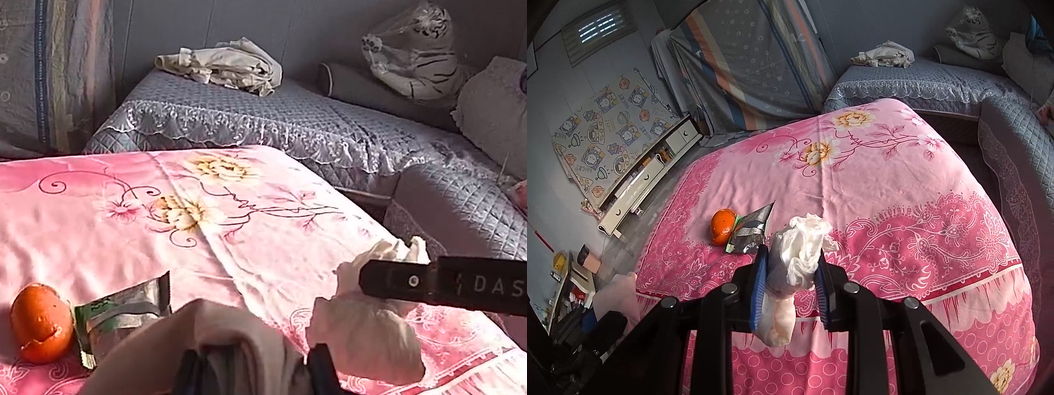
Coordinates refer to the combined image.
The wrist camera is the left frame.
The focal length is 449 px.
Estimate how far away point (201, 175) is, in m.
0.606
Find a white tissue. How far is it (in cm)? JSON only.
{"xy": [363, 333], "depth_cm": 21.6}
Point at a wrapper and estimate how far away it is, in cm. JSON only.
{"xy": [123, 315], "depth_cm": 31.4}
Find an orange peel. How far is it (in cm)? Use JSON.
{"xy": [40, 323], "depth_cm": 29.4}
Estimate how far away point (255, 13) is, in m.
1.997
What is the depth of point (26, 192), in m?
0.488
